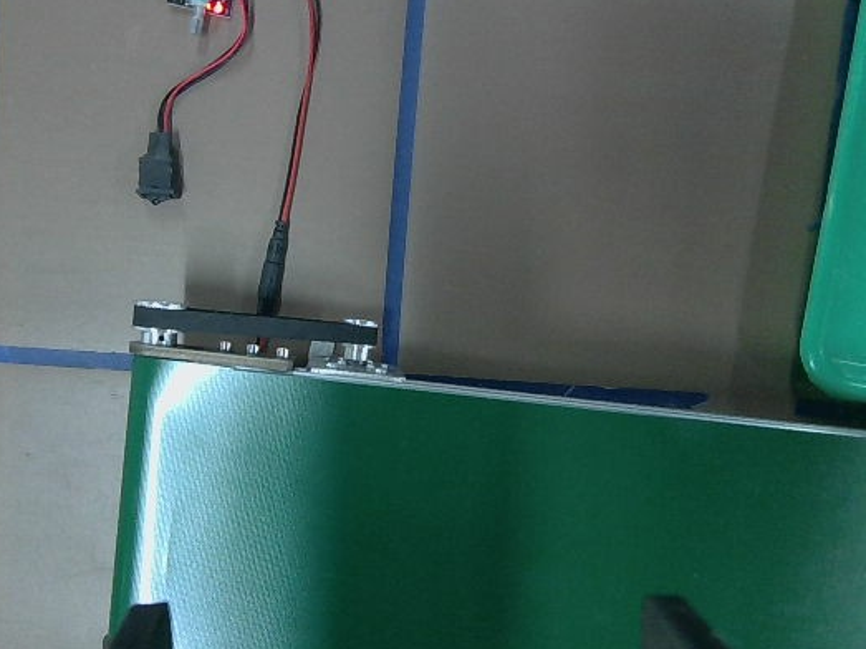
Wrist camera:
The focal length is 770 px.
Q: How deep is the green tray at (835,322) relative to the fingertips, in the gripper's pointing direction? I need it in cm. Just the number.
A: 28.2
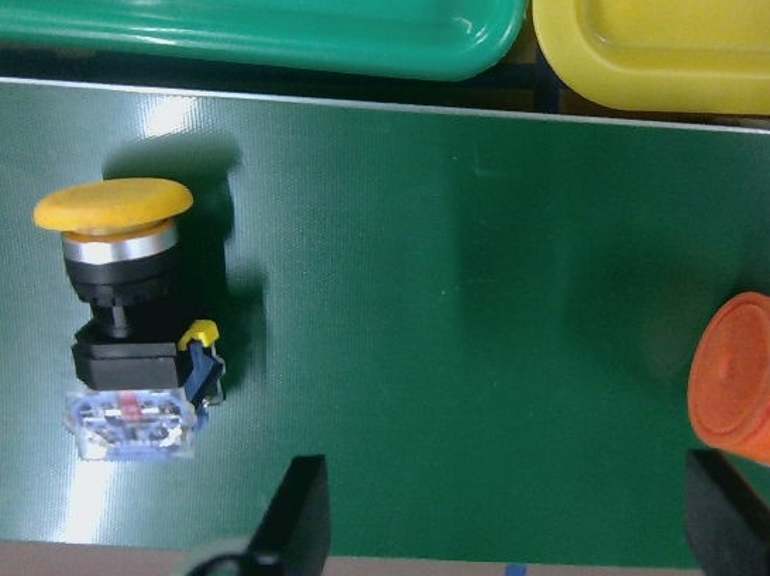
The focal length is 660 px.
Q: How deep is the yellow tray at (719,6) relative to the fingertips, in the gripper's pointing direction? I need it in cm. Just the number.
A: 10.5
